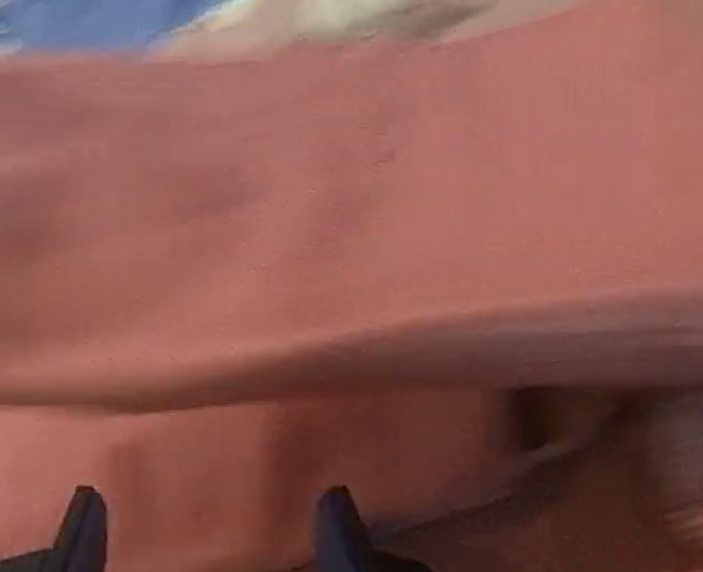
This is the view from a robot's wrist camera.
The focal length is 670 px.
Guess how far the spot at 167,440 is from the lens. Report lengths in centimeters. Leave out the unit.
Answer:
18.1
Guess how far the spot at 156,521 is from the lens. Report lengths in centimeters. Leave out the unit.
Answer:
16.0
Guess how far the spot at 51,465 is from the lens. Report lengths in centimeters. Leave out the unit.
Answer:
20.5
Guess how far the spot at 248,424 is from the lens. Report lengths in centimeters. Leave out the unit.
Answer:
16.8
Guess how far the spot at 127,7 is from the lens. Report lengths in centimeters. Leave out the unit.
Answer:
89.0
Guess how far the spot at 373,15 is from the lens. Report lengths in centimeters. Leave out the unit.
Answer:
46.6
